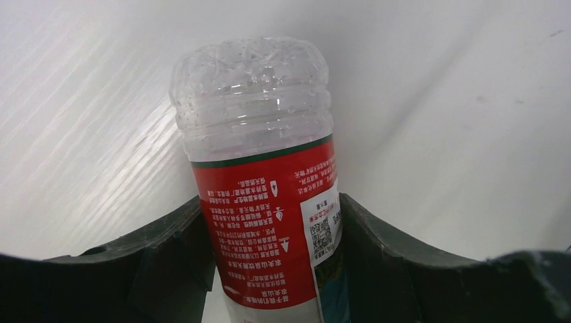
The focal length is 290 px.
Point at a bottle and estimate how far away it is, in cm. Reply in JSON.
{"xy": [250, 97], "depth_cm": 9.6}
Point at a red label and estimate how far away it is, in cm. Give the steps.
Pixel: (254, 188)
Opposite edges: (262, 154), (292, 305)
Span in the image = sqrt((292 - 262)^2 + (305 - 154)^2) = 154 px
Physical span: about 5.3 cm
Depth = focal length * physical span / span in the image = 290 * 5.3 / 154 = 10.0 cm
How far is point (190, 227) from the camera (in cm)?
9.7
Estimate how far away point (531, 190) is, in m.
0.198
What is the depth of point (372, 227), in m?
0.094
